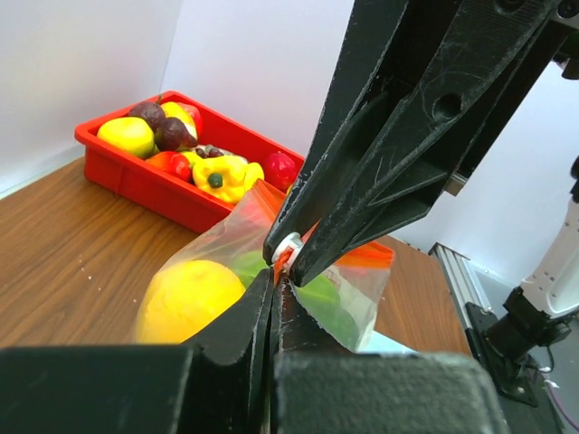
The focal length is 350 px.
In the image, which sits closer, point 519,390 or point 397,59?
point 397,59

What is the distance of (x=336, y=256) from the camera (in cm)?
14.6

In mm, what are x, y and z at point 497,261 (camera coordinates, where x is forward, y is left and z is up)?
(874, -505, -105)

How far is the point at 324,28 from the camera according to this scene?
26.57 inches

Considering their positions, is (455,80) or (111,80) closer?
(455,80)

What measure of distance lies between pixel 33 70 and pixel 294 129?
18.82 inches

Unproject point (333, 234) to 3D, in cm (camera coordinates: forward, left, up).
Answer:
(12.8, -1.4, -0.5)

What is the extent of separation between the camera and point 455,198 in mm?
806

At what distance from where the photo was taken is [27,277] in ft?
1.159

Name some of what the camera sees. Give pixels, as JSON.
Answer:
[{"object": "zipper", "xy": [369, 257]}]

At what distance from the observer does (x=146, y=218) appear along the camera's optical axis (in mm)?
495

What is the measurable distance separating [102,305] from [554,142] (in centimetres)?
85.8

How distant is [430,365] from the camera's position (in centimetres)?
3.2

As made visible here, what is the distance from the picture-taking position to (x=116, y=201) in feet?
1.624

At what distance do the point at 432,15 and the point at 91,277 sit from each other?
0.403 m

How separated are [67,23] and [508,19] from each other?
0.505 metres

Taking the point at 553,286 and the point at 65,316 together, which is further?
the point at 553,286

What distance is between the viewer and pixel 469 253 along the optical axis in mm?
872
